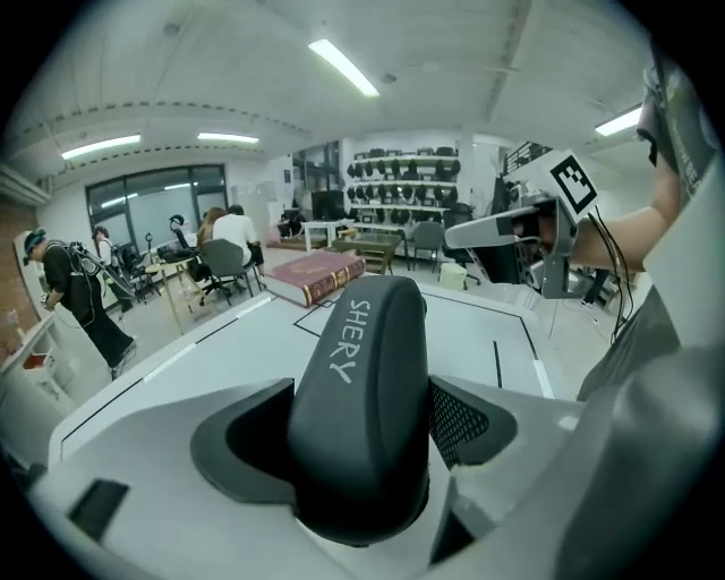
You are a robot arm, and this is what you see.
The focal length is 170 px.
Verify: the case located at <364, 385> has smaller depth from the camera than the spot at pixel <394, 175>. yep
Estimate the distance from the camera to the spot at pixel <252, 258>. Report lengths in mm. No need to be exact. about 1876 mm
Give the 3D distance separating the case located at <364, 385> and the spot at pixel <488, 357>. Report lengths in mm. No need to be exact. about 240 mm
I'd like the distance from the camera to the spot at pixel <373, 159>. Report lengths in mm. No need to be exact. about 2616 mm
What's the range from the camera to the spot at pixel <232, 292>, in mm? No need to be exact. about 2020 mm
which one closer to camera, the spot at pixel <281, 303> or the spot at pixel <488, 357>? the spot at pixel <488, 357>
